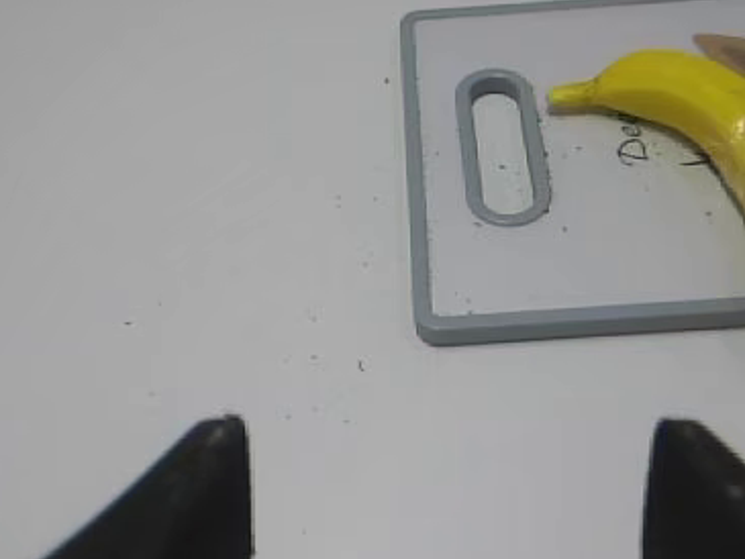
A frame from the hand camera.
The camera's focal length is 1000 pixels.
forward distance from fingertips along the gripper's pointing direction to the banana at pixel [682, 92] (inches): 14.7
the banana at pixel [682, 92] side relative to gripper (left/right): right
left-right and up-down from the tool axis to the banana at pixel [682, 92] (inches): right by 4.7, down by 1.7
